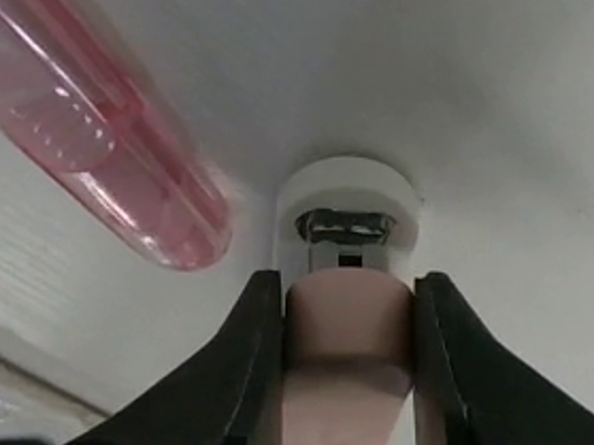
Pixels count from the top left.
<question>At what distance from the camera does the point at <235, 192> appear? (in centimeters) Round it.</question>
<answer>17 centimeters.</answer>
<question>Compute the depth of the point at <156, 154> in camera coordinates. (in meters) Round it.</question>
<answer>0.16 meters.</answer>
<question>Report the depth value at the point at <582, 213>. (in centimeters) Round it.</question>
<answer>15 centimeters.</answer>
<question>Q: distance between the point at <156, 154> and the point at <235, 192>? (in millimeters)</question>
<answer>19 millimeters.</answer>
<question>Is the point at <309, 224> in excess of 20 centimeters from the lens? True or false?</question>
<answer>False.</answer>
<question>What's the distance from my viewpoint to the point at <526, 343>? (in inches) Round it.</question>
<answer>7 inches.</answer>
